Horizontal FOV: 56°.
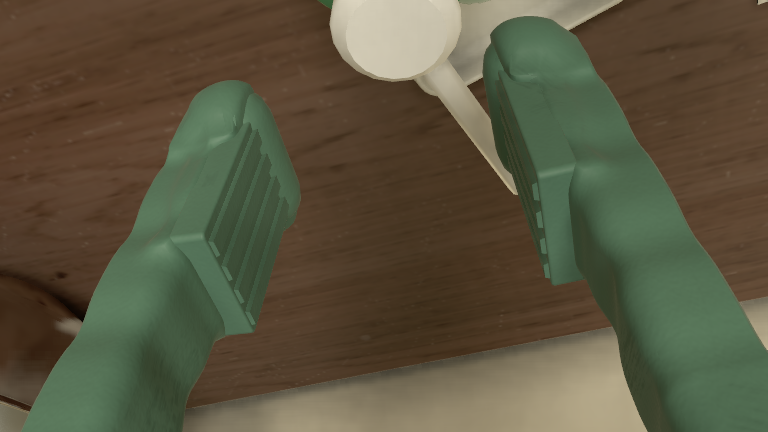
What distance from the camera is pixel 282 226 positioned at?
133 millimetres

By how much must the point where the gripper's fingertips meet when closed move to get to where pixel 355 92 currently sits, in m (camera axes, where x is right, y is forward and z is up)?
(-0.015, 0.252, 0.049)

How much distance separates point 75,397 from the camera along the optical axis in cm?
8.6

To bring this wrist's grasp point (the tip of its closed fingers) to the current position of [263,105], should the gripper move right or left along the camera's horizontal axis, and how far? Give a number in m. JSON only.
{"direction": "left", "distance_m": 0.022}

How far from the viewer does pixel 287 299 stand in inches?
20.42

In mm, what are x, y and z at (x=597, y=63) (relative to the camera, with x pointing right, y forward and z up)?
(110, 376, 79)

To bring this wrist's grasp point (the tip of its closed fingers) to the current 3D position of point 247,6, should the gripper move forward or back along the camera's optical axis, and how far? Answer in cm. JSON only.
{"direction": "forward", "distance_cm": 21.4}

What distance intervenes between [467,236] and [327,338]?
151 mm

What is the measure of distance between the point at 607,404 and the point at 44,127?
41.5cm

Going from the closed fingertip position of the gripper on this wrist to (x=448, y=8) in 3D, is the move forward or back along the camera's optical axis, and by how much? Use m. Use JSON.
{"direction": "forward", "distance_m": 0.034}

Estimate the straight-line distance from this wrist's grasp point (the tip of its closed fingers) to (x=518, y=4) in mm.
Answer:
237

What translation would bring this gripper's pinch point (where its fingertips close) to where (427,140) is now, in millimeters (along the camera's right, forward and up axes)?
(24, 277, 26)

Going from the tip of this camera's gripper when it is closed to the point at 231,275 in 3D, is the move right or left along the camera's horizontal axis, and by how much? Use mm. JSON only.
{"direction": "left", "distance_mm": 23}

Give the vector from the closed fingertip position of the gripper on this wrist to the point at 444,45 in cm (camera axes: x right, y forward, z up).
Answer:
(1.4, 3.9, 2.4)

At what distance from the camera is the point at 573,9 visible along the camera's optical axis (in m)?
0.34

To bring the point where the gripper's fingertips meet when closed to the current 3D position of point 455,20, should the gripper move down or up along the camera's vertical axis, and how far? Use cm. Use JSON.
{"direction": "up", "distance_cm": 2.9}

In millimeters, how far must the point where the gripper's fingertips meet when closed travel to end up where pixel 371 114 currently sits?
266

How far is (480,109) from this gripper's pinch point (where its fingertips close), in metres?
0.07

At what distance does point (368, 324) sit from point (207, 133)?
0.43 metres

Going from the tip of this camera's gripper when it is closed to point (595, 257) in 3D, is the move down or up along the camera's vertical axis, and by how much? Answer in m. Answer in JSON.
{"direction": "down", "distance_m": 0.022}
